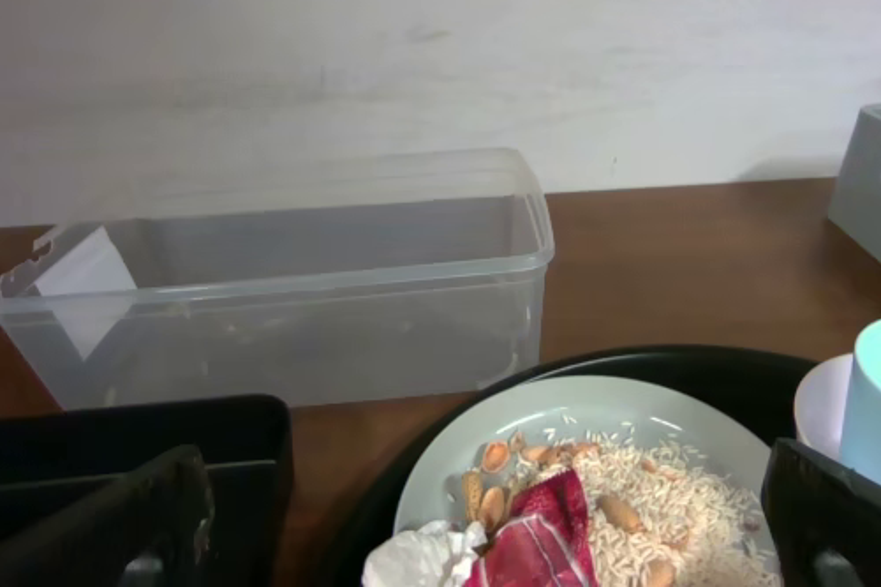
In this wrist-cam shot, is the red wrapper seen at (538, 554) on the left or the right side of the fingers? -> right
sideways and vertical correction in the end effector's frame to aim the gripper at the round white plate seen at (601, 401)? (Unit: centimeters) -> right by 6.2 centimeters, down by 13.6 centimeters
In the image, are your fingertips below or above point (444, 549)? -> above
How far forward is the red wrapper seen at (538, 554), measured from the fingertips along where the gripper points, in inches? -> 2.9 inches
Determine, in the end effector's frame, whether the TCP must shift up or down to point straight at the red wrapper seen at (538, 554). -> down
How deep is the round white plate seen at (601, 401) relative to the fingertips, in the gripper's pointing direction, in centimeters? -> 18.6 centimeters
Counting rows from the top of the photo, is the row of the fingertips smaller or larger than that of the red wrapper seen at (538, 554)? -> smaller
